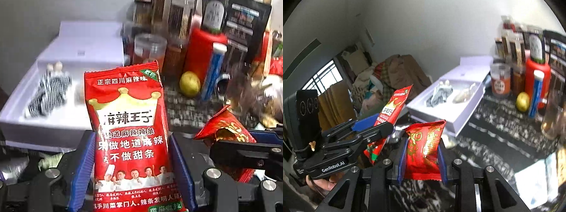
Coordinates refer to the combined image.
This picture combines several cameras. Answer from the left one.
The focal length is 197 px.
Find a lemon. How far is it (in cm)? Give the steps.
Position in the image: (189, 84)
Edge pixels: (189, 70), (189, 97)
Apparent size = 97 − 70 = 27 px
Actual size ≈ 6.6 cm
Depth = focal length × actual size ÷ apparent size = 197 × 6.6 ÷ 27 = 48.2 cm
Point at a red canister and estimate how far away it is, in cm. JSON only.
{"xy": [205, 51], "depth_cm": 45.5}
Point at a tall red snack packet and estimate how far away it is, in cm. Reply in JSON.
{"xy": [131, 140], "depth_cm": 11.6}
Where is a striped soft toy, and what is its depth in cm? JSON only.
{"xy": [50, 92], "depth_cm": 36.4}
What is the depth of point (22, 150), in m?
0.291
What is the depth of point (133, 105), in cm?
13.2
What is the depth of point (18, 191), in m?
0.066
